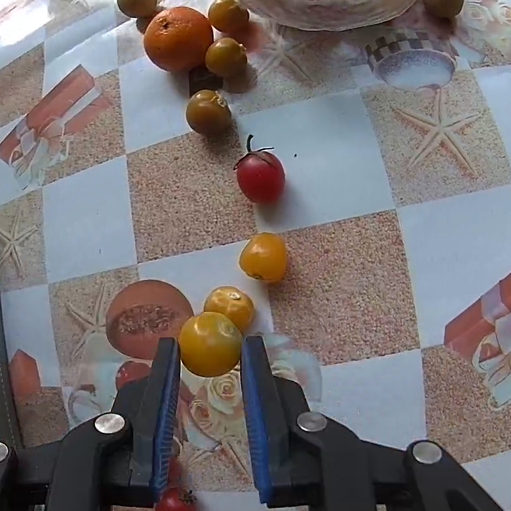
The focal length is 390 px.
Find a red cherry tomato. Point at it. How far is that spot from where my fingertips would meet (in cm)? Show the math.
Where the fingertips would meet: pixel (210, 359), depth ≈ 12.9 cm
Red cherry tomato: pixel (260, 171), depth ≈ 16.3 cm
Ahead = object depth − fingertip depth = 16.3 − 12.9 = 3.4 cm
Right of the fingertips ≈ 2.2 cm
Down from the fingertips ≈ -7.2 cm
Distance = √(ahead² + right² + down²) = √(3.4² + 2.2² + (-7.2)²) = 8.3 cm
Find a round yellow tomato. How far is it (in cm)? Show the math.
Location: (208, 338)
Opposite edges: (210, 311), (210, 376)
Apparent size = 376 − 311 = 65 px
Real size ≈ 2.2 cm
Distance from the camera = focal length × real size / apparent size = 390 × 2.2 / 65 = 13.2 cm
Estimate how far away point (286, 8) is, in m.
0.145
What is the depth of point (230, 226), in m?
0.185
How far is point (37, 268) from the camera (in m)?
0.227
